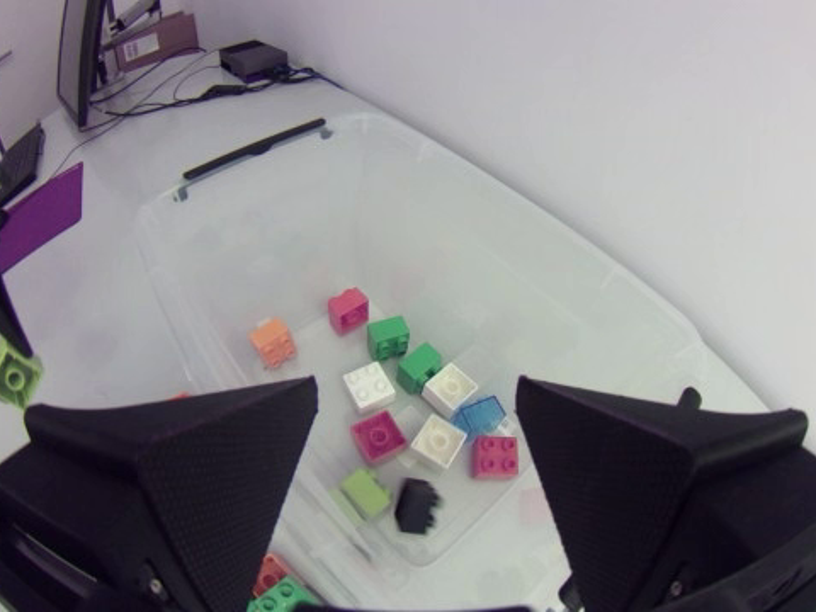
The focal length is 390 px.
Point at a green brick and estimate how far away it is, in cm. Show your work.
Position in the image: (420, 364)
Endpoints: (401, 385), (436, 351)
Apparent size = sqrt((436 - 401)^2 + (385 - 351)^2) = 49 px
True size ≈ 4.0 cm
Distance = focal length * true size / apparent size = 390 * 4.0 / 49 = 31.8 cm
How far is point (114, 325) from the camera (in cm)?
32.0
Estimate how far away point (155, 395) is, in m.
0.281
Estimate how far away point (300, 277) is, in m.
0.312
